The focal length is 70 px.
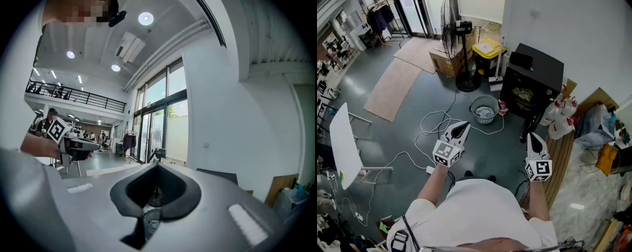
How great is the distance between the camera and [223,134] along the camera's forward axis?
1016 mm

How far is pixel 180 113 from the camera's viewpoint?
214.2 centimetres

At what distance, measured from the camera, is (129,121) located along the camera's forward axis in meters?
4.222

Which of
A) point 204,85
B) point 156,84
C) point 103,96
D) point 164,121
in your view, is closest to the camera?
point 204,85

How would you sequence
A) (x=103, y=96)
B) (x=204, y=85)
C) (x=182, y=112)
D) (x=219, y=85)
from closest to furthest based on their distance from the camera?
(x=219, y=85) < (x=204, y=85) < (x=182, y=112) < (x=103, y=96)

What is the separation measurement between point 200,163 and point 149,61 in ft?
14.111

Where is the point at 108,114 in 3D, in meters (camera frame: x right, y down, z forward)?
(-3.037, -0.642, 4.252)

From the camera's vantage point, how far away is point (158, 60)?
2.826 metres

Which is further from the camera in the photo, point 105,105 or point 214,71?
point 105,105

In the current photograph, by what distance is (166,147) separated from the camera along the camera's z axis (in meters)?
2.310

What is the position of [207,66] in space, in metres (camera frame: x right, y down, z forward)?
(1.229, -1.393, 1.295)

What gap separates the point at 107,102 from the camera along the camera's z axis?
13.983 feet

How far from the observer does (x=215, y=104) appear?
1.166m

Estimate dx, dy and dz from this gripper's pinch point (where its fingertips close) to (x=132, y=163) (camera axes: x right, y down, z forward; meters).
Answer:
(-1.063, 1.691, 2.960)

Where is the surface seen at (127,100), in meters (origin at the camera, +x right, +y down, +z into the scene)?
(-2.137, -1.825, 5.126)

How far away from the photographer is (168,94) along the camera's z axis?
8.508ft

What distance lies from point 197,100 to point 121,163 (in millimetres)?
3601

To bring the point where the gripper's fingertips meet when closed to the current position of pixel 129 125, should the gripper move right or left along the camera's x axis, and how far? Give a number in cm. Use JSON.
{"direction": "left", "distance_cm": 151.8}

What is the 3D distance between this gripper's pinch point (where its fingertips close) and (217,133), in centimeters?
146.1

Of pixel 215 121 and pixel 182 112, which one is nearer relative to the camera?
pixel 215 121

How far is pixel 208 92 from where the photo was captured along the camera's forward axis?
4.207ft

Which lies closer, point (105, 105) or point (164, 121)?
point (164, 121)

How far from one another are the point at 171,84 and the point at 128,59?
2.785 meters

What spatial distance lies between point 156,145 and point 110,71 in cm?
556.5

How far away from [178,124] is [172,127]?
228mm

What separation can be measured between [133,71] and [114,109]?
2764 mm

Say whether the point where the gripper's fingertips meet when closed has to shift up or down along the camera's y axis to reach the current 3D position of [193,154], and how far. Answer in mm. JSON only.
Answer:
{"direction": "down", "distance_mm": 535}
